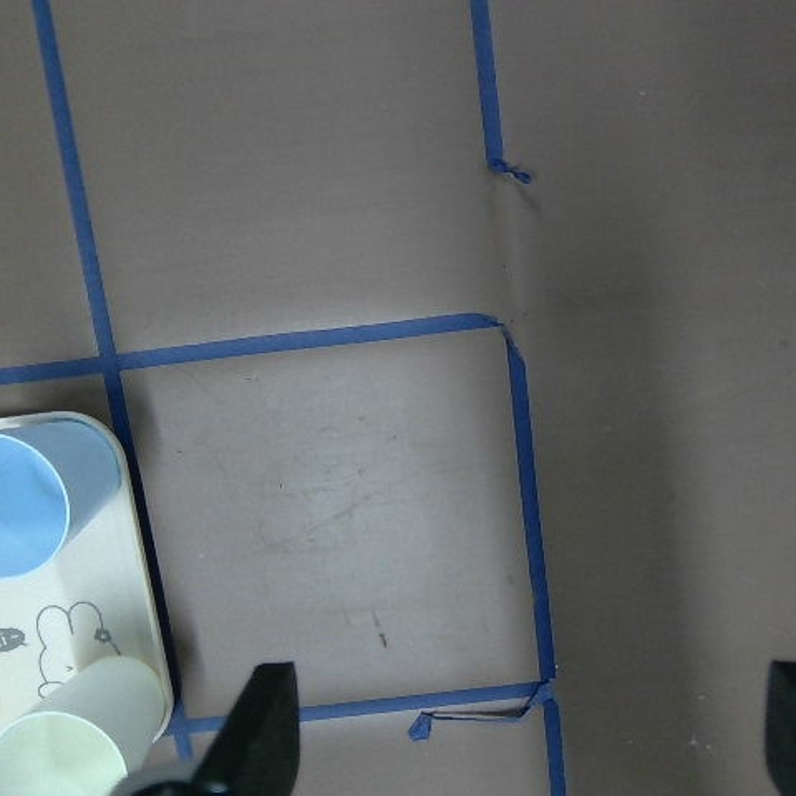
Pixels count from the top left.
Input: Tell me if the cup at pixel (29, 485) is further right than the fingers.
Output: No
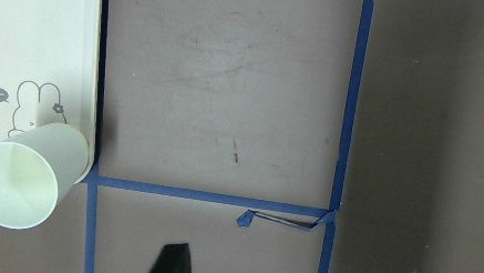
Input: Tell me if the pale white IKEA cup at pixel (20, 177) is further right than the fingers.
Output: No
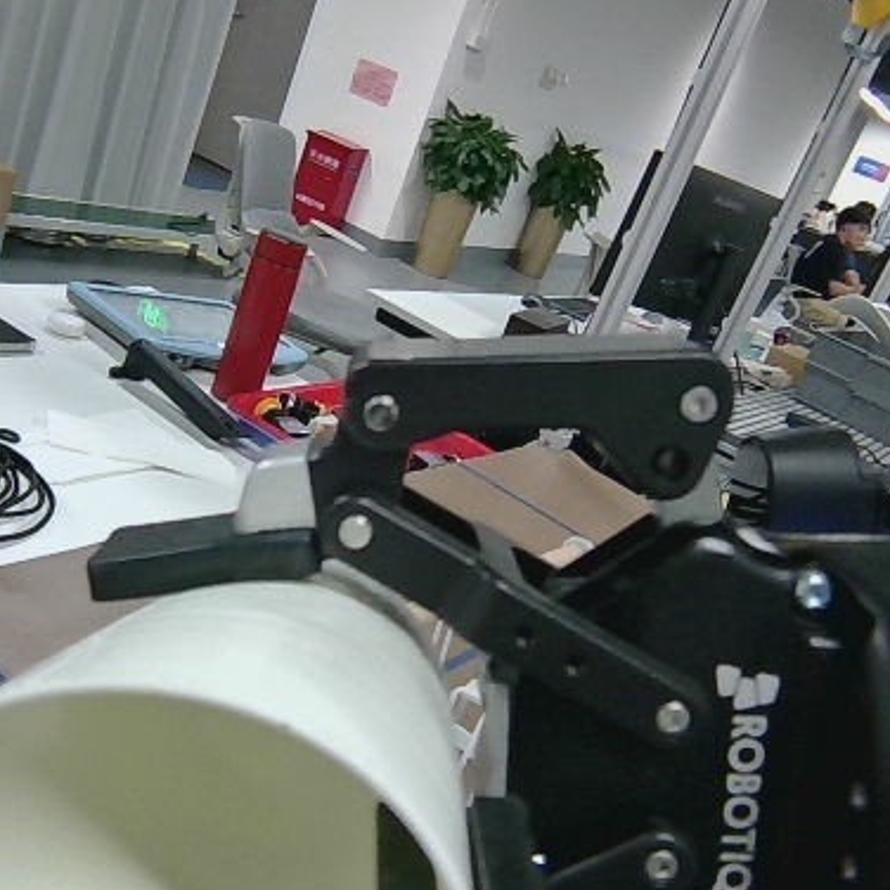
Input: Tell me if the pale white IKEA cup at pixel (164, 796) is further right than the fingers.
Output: No
